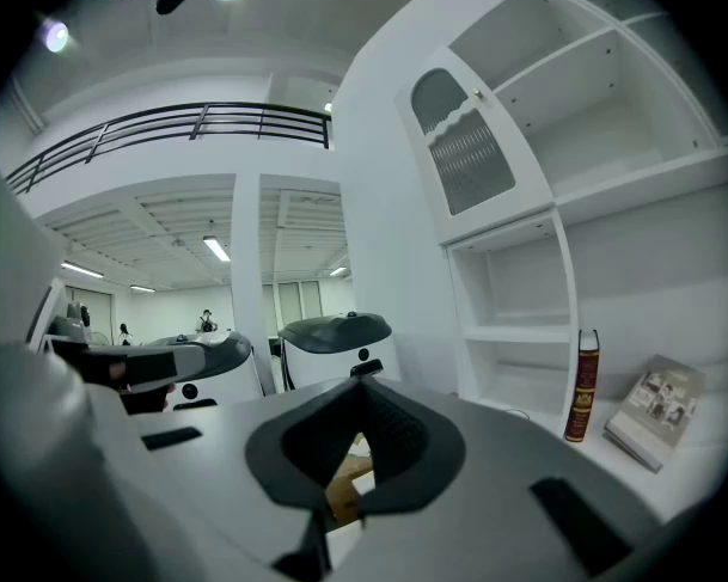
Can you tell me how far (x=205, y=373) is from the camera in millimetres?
464

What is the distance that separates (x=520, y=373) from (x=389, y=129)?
1475 mm

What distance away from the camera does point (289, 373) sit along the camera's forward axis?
784 mm

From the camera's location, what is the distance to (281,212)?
84.35 inches

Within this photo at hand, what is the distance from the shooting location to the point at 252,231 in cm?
127.5

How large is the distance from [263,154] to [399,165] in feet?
4.506

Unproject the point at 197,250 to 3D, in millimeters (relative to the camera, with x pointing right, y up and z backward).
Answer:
(-3337, 804, -2814)

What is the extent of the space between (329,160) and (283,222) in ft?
3.977

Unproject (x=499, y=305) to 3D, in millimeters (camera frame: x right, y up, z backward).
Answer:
(480, -53, -558)

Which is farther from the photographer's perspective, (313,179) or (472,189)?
(313,179)

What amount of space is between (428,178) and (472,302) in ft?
1.300

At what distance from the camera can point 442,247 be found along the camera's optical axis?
0.485 meters

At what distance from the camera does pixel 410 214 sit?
919mm

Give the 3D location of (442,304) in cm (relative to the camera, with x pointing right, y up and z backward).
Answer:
(36.7, -6.2, -80.2)

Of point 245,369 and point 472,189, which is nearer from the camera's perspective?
point 472,189

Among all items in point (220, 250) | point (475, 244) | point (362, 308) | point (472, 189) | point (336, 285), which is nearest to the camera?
point (472, 189)

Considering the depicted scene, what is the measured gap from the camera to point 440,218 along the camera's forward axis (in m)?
0.466

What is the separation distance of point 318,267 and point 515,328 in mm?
5124

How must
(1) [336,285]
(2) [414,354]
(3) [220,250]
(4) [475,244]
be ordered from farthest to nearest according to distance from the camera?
(1) [336,285], (3) [220,250], (2) [414,354], (4) [475,244]

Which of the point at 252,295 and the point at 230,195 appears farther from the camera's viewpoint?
the point at 230,195

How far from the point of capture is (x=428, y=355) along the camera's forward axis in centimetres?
90.6

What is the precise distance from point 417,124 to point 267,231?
3060 millimetres

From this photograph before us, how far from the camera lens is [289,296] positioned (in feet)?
16.526
